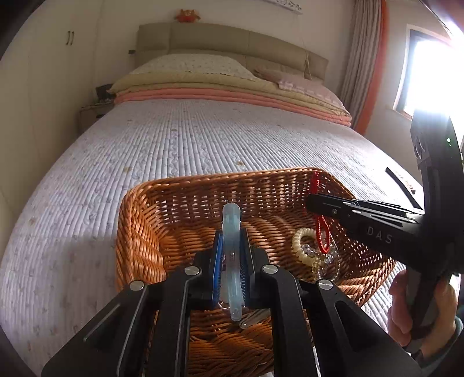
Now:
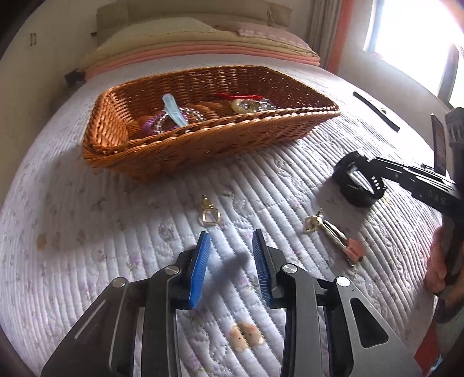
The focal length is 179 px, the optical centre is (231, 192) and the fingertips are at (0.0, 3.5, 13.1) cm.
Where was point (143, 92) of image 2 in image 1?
[184, 197]
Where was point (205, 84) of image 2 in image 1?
[261, 196]
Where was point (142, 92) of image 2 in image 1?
[181, 196]
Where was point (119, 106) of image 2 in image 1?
[151, 214]
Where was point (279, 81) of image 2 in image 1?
[338, 195]
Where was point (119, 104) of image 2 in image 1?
[151, 212]
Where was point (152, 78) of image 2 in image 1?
[197, 183]
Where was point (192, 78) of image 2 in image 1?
[247, 187]
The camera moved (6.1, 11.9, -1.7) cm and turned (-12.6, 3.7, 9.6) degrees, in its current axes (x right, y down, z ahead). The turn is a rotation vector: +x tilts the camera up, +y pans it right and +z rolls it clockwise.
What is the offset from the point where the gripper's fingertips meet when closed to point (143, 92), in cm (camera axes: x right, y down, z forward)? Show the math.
Match in image 1: (184, 197)
Lens distortion: too large to triangulate
Depth by eye ≈ 20.6 cm
Right of the camera ≈ -12.7 cm
Down from the camera ≈ -14.4 cm
From the fingertips = (right, down, depth) - fingertips = (-12.7, -14.4, 20.6) - (0.0, 3.5, 13.1) = (-12.7, -17.9, 7.5) cm
If I closed now, would that point be between the fingertips? no
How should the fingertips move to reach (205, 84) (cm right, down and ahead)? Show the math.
Match in image 1: (261, 196)
Lens distortion: too large to triangulate
Depth by eye ≈ 24.3 cm
Right of the camera ≈ -4.2 cm
Down from the camera ≈ -16.9 cm
From the fingertips = (right, down, depth) - fingertips = (-4.2, -16.9, 24.3) - (0.0, 3.5, 13.1) = (-4.2, -20.4, 11.2) cm
If I closed now, would that point be between the fingertips? no
